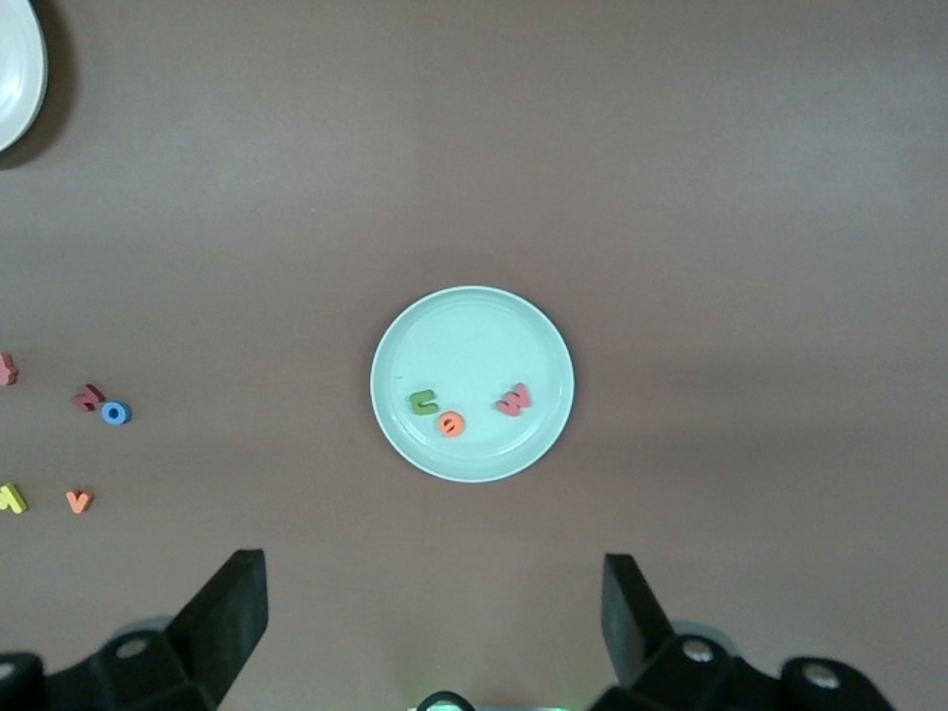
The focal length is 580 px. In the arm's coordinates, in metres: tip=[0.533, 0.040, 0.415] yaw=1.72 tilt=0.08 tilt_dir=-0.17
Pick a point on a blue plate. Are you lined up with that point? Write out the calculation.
Blue plate: pixel (465, 344)
Where the gripper would land: (472, 339)
Gap right in the image ≈ -0.007 m
Gap up in the image ≈ -0.005 m
Image right, in the arm's axes = (cos(yaw), sin(yaw)) = (cos(1.72), sin(1.72)) = (-0.149, 0.989)
Image up, in the arm's axes = (-sin(yaw), cos(yaw)) = (-0.989, -0.149)
Move = gap right × image right + gap up × image up = -0.007 × (-0.149, 0.989) + (-0.005) × (-0.989, -0.149) = (0.006, -0.006) m
New position = tip + move = (0.533, 0.040) + (0.006, -0.006) = (0.539, 0.034) m
Length of the move = √(0.006² + (-0.006)²) = 0.008 m
Lined up (within 0.02 m)? 0.008 < 0.02, so yes
